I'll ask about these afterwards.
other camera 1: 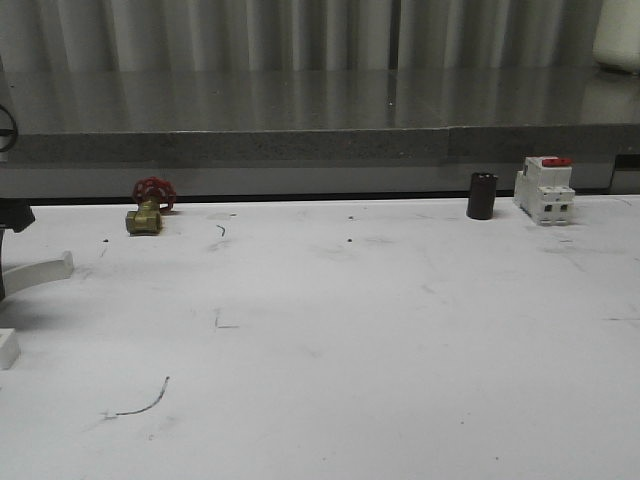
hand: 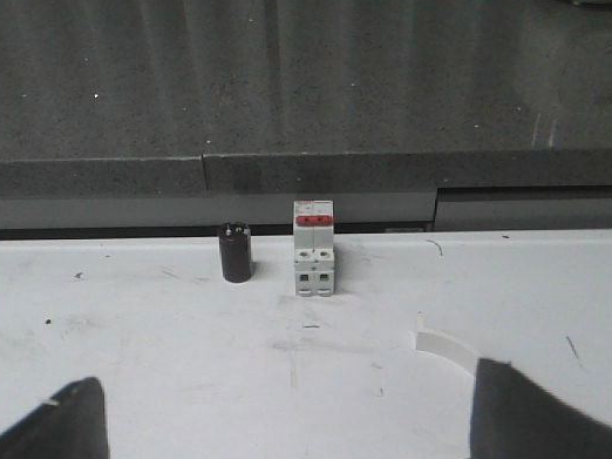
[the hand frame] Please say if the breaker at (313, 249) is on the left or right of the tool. That's right.
